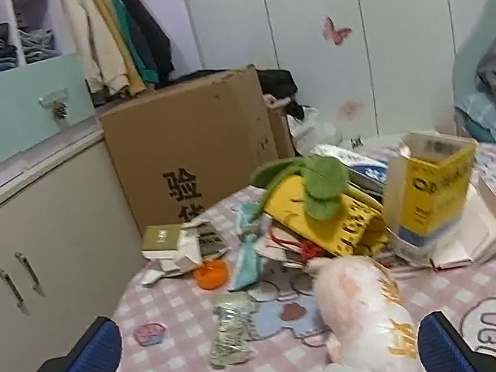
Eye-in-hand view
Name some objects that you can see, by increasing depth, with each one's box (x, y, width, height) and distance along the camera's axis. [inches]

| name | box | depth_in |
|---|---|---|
| yellow cardboard box | [384, 133, 92, 130] | 8.9 |
| green plush toy | [251, 155, 130, 66] | 10.8 |
| orange round object | [193, 260, 36, 30] | 12.8 |
| folded jeans | [19, 29, 35, 21] | 37.9 |
| large brown cardboard box | [101, 66, 176, 166] | 40.1 |
| white plastic bag | [288, 106, 55, 49] | 56.0 |

